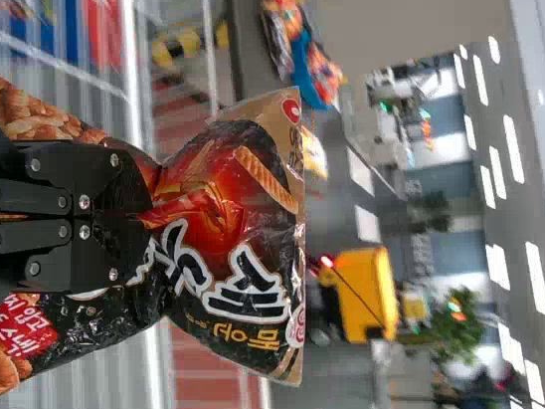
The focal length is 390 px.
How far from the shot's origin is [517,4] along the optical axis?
267mm

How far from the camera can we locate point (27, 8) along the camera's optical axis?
1.197 feet

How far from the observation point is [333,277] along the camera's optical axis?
3199 millimetres

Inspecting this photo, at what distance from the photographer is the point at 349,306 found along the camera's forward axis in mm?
3119

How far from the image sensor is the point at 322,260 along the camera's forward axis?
328.8 cm

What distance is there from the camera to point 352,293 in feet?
10.228

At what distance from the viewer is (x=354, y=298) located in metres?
3.109

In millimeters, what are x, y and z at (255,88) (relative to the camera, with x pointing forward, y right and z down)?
(1168, -51, -344)

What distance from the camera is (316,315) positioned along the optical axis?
3.242 metres

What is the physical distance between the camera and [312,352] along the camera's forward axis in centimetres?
308.0

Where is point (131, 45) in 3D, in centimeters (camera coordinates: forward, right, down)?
(41.6, -14.7, -16.7)
